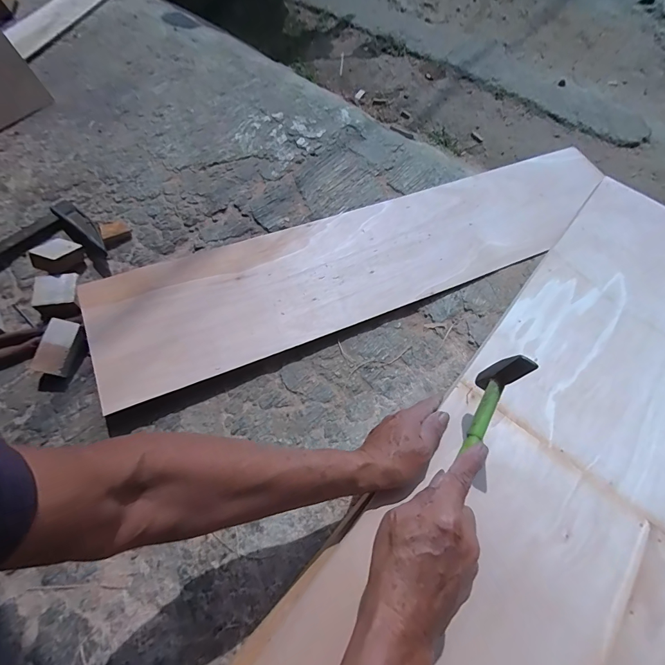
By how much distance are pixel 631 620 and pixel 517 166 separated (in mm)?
793

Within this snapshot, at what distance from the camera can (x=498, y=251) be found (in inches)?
27.28

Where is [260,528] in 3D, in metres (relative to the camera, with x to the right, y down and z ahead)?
(-0.094, 0.254, 0.474)

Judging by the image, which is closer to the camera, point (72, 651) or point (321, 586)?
point (321, 586)

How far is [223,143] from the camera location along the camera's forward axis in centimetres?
79.9

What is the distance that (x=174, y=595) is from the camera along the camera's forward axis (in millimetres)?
443

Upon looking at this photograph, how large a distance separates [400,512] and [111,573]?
0.387 metres

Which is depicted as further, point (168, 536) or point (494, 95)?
point (494, 95)

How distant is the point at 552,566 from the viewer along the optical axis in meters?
0.383

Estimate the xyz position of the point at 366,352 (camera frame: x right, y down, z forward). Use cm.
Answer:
(5.5, 3.3, 59.9)

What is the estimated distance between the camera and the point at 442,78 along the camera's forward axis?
114.5 cm

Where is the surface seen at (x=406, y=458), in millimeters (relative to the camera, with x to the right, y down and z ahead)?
(80, 136, 393)

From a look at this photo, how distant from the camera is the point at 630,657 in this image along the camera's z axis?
350 mm

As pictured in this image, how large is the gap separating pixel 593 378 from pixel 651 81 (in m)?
1.516

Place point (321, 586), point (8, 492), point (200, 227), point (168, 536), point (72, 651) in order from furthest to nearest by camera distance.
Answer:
point (200, 227), point (72, 651), point (321, 586), point (168, 536), point (8, 492)

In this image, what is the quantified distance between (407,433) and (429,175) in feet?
1.969

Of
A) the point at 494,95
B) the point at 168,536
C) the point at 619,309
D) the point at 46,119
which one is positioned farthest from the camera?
the point at 494,95

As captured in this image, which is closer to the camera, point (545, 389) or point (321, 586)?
point (321, 586)

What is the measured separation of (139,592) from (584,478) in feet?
1.796

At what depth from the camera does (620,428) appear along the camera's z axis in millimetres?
453

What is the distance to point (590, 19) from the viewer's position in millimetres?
1554

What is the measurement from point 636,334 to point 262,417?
55.4 cm

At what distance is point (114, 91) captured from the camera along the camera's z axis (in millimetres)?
855
